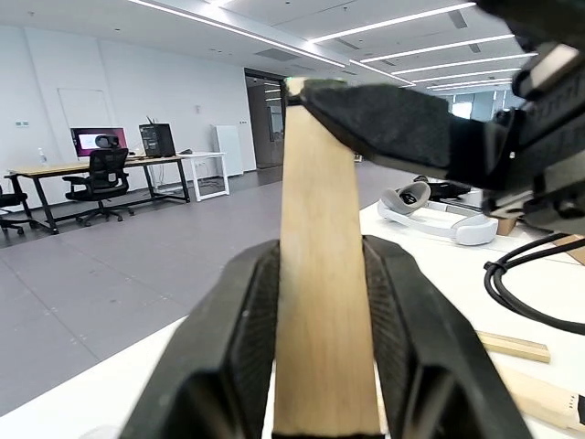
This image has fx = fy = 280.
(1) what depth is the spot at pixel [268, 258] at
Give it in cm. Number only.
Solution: 8.1
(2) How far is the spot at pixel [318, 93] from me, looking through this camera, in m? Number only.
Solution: 0.103
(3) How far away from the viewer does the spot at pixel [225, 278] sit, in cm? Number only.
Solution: 7.1
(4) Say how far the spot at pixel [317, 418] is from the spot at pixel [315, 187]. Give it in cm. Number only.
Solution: 7.0
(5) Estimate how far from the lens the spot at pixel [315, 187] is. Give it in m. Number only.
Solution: 0.098
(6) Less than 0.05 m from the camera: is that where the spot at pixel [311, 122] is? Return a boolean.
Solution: false
